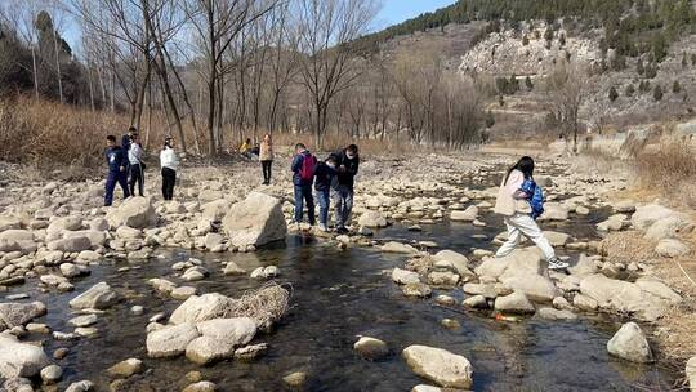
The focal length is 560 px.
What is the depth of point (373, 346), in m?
6.035
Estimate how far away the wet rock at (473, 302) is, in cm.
749.2
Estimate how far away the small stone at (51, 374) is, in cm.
510.5
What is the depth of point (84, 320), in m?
6.623
